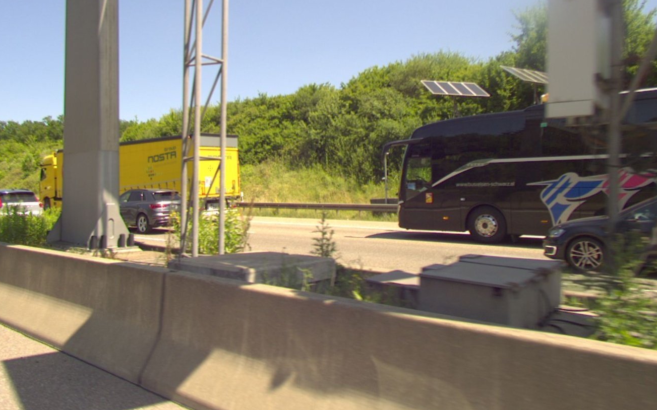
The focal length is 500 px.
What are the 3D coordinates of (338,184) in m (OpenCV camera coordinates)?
(0.55, -1.18, 30.12)

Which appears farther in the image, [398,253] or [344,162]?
[344,162]

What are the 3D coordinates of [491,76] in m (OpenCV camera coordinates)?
(8.94, -6.90, 28.42)

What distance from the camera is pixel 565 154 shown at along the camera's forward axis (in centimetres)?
1265

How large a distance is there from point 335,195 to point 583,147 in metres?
18.1

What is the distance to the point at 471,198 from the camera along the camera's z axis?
1412 centimetres

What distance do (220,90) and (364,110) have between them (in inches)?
1113

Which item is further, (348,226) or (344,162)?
(344,162)

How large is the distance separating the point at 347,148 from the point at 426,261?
21.5 metres

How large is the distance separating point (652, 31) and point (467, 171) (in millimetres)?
11506

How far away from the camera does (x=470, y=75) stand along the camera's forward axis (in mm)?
29115

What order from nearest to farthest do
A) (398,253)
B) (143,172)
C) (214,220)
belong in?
1. (214,220)
2. (398,253)
3. (143,172)

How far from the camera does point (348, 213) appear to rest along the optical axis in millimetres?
24850

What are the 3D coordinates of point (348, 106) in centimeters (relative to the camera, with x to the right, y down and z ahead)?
(136, -664, 3484)

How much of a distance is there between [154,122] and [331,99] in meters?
28.4

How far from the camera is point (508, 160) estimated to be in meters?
13.5

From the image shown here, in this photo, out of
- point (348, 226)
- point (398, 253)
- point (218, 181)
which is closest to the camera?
point (218, 181)

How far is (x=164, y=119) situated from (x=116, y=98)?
4597cm

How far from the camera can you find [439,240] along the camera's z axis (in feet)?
49.7

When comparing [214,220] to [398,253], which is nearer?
[214,220]

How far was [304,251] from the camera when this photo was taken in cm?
1259

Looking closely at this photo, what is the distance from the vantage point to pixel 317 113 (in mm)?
36617

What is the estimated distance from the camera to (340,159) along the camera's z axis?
32529 millimetres
